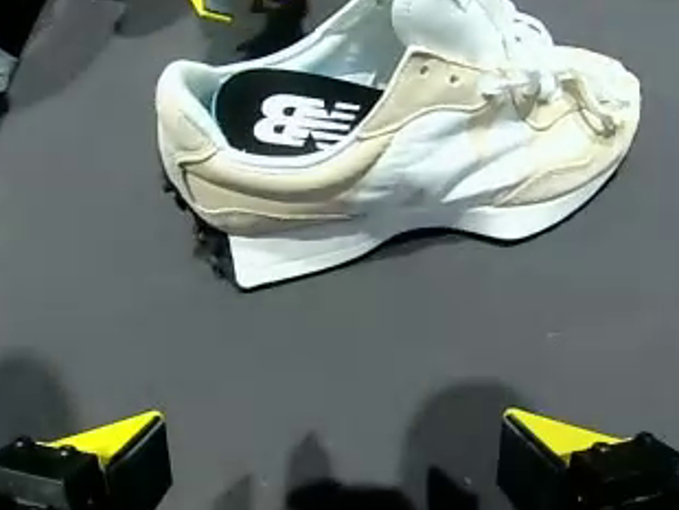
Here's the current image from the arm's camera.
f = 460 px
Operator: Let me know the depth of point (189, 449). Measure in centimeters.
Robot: 22.0
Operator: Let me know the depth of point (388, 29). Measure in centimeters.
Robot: 21.6
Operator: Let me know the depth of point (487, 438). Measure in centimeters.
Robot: 20.7
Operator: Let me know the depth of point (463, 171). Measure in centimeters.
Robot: 21.4
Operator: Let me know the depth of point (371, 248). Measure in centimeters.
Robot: 25.8
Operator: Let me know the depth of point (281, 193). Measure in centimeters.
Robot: 20.2
